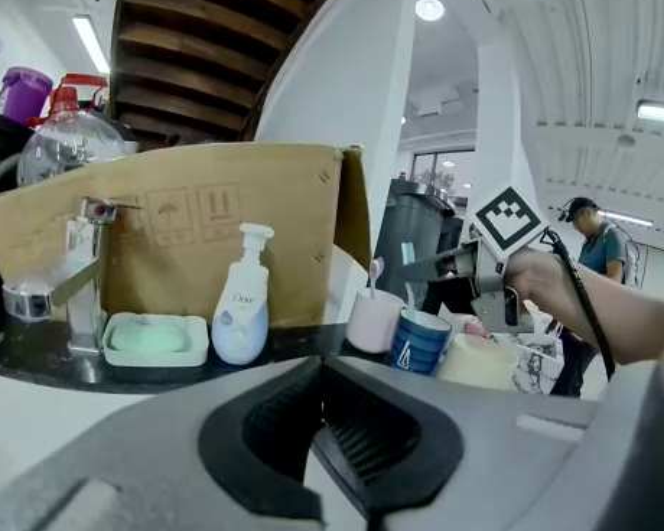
farther object (point (x=390, y=120) | point (x=233, y=256)) ... Point (x=390, y=120).
closer one (the blue cup @ (x=419, y=342), point (x=380, y=185)) ... The blue cup @ (x=419, y=342).
point (x=354, y=137) z-depth ... 0.75 metres.
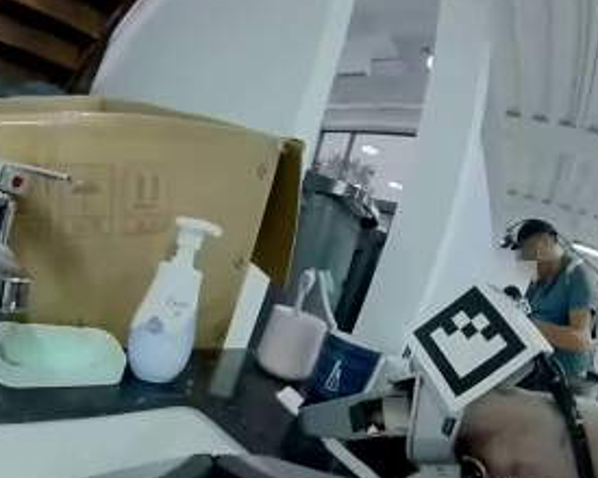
farther object (the white pump bottle @ (x=162, y=318) | the green soap dish @ (x=59, y=355)) ... The white pump bottle.
closer one (point (x=116, y=11), point (x=353, y=83)) ... Point (x=116, y=11).
point (x=425, y=161) z-depth ... 1.52 metres.
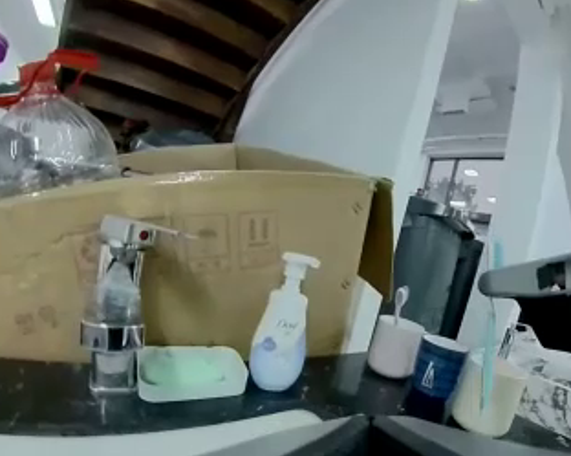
farther object (the white cup @ (x=396, y=345) | the dark blue cup @ (x=438, y=367)) ... The white cup.
closer one (point (x=372, y=306), point (x=549, y=246)) ... Point (x=372, y=306).
point (x=451, y=59) z-depth ... 2.85 metres.
